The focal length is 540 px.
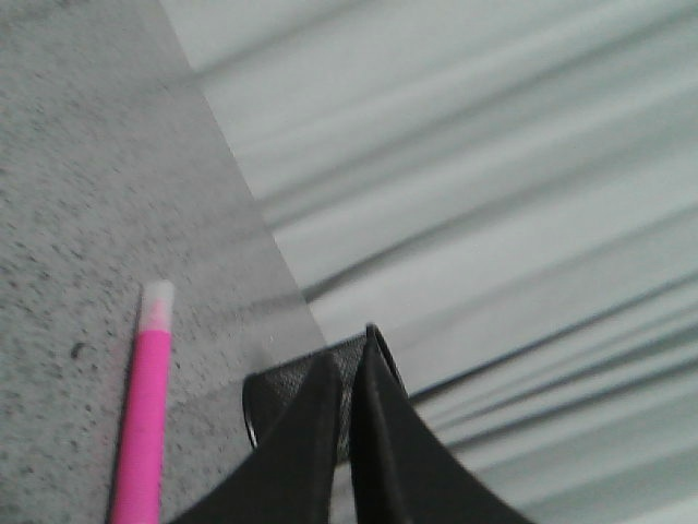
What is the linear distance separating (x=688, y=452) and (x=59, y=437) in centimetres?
99.8

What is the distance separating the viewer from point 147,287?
0.936ft

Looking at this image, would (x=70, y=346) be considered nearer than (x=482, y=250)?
Yes

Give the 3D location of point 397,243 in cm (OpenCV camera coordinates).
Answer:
(6.0, 0.5, 66.9)

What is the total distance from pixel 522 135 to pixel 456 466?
594 mm

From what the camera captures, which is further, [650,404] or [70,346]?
[650,404]

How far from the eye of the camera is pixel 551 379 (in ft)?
2.616

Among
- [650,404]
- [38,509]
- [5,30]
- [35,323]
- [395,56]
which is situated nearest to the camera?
[38,509]

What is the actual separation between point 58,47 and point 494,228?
1.709 feet

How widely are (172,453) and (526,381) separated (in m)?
0.641

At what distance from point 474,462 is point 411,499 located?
2.835 ft

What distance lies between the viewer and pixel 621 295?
0.758 metres

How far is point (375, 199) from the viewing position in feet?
2.061

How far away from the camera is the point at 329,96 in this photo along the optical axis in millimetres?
588

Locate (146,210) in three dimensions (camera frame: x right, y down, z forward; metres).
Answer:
(-0.124, -0.019, 0.331)

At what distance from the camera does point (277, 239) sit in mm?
643

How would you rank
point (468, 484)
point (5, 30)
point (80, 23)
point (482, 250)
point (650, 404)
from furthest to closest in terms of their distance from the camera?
point (650, 404) → point (482, 250) → point (80, 23) → point (5, 30) → point (468, 484)

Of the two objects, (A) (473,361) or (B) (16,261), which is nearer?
(B) (16,261)

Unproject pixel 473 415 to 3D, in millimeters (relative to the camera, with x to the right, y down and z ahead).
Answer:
(189, 267, 824)

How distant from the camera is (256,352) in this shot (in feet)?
1.398

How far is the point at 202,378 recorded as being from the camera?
0.317 meters

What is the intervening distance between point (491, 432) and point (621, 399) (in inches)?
8.01

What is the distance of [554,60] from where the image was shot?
1.993 feet
